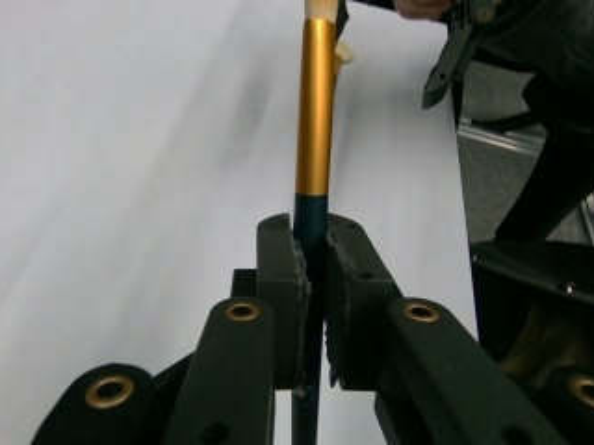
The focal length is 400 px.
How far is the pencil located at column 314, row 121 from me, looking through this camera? About 9.3cm.
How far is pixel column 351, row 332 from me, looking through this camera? About 8.0cm.
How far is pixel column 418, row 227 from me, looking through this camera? About 30.2cm.
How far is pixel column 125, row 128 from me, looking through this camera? About 29.5cm.
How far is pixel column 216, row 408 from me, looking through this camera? About 5.0cm.
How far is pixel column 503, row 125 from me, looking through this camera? About 148.0cm.
